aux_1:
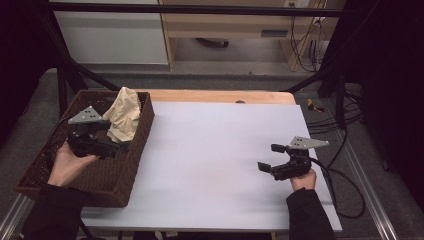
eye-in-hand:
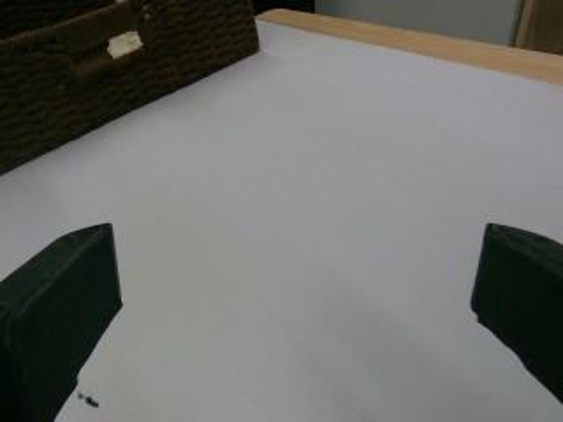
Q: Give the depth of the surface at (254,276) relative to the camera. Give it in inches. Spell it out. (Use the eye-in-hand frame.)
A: nine inches
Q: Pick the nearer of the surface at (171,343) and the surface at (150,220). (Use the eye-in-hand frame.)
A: the surface at (171,343)
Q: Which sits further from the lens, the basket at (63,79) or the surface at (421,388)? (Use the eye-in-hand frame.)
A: the basket at (63,79)
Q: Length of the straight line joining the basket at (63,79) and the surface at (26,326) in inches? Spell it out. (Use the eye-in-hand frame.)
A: sixteen inches
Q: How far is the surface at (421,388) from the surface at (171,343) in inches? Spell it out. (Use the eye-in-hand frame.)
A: five inches
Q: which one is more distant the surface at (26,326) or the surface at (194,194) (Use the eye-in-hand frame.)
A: the surface at (194,194)
